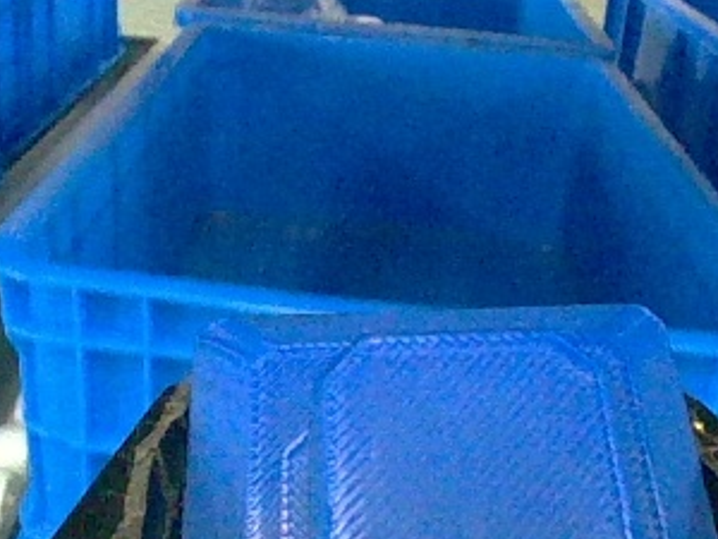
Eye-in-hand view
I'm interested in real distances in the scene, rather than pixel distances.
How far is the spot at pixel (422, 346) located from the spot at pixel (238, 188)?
72 centimeters.
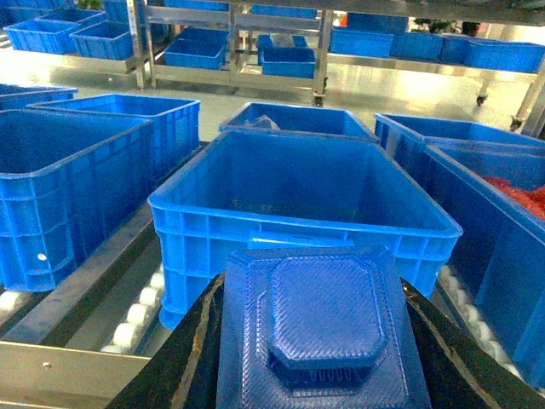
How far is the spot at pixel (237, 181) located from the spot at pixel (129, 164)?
22 centimeters.
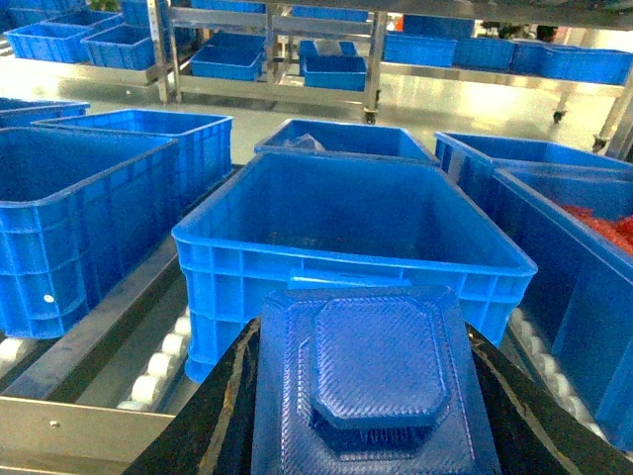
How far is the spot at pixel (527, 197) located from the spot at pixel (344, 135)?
63 centimeters.
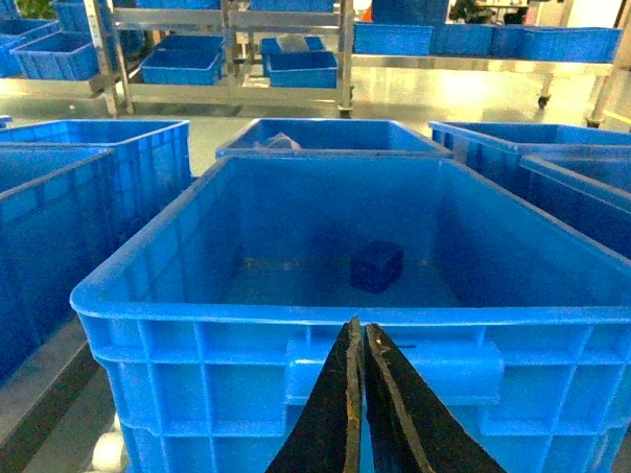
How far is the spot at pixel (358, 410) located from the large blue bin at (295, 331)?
13 centimeters.
